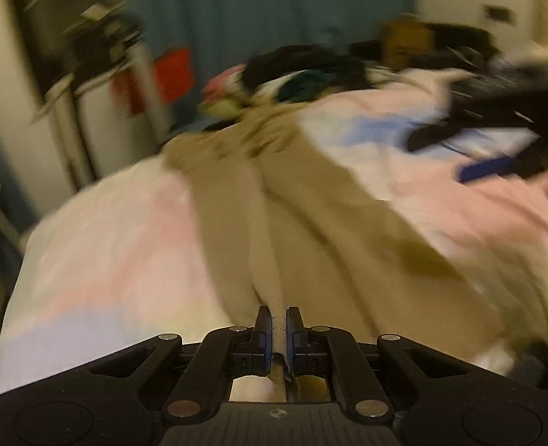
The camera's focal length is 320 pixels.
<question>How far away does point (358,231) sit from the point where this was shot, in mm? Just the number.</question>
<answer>335</answer>
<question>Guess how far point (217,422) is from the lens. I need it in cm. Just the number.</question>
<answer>5.3</answer>
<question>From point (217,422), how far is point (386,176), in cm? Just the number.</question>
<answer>44.0</answer>
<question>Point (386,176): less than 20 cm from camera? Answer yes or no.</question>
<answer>no</answer>
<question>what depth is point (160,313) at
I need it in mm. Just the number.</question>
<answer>315</answer>
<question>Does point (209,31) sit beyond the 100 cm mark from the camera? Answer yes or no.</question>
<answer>yes</answer>
